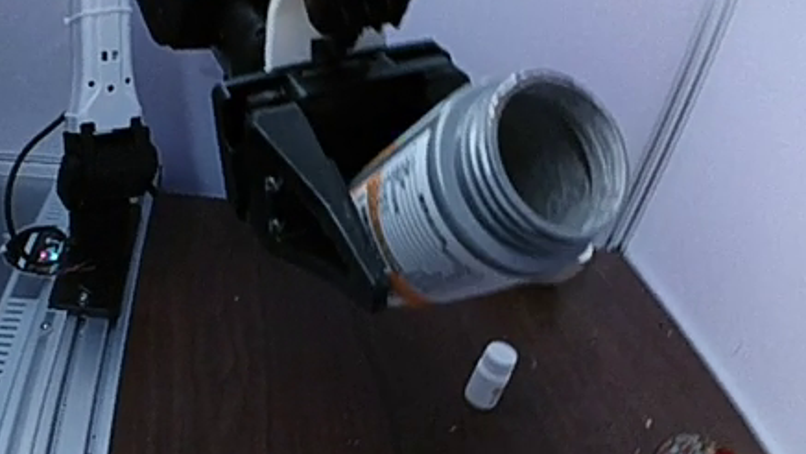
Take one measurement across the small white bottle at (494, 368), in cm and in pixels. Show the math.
Actual size ≈ 6.5 cm
Edges: (476, 406), (507, 343)
Size in the image = √((507 − 476)² + (406 − 343)²) = 70 px
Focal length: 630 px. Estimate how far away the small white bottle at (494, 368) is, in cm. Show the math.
Distance from the camera = focal length × actual size / size in the image = 630 × 6.5 / 70 = 58.5 cm
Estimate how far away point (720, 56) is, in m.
0.759
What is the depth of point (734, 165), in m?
0.743
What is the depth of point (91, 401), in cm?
46.8
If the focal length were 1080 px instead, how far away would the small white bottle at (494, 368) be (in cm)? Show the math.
Distance from the camera = focal length × actual size / size in the image = 1080 × 6.5 / 70 = 100.3 cm
